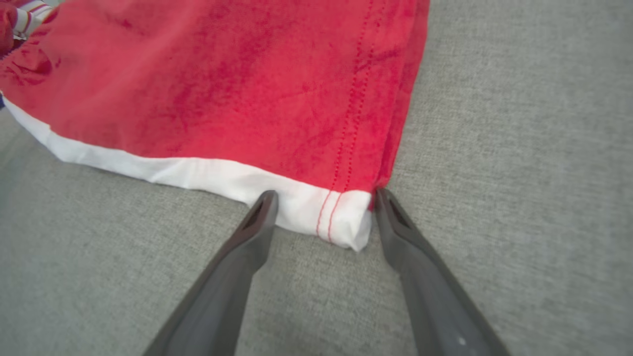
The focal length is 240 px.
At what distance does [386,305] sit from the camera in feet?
0.265

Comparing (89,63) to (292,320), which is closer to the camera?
(292,320)

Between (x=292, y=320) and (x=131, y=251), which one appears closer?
(x=292, y=320)

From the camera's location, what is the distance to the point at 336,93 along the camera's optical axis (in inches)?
4.06

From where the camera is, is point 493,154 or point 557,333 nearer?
point 557,333

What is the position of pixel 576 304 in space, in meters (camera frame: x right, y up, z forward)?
(0.077, -0.038, 0.068)

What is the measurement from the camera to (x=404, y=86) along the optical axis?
0.108 meters

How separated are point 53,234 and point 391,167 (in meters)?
0.200

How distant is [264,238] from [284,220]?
16 mm

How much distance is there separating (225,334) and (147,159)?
0.322ft

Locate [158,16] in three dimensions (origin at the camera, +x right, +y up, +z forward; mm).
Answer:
(-85, 87, 127)

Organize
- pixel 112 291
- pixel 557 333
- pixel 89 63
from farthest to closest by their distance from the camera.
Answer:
pixel 89 63 → pixel 112 291 → pixel 557 333

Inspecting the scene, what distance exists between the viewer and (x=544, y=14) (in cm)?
11.8

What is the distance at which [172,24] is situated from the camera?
4.65 inches

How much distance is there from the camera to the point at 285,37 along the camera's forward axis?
107 mm

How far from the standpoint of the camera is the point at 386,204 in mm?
87

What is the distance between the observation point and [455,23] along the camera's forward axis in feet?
0.418

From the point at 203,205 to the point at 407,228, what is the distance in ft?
0.301

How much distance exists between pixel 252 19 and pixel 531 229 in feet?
0.444

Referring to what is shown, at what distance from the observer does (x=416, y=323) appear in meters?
0.067

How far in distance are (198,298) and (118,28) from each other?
6.65 inches

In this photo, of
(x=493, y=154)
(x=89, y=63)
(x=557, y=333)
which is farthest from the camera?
(x=89, y=63)

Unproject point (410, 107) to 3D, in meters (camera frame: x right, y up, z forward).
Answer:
(0.042, 0.031, 0.110)
